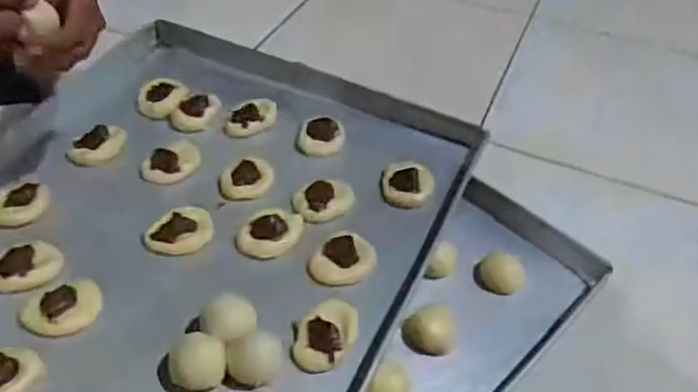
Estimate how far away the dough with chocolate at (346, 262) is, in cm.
54.3
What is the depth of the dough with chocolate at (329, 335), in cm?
48.8
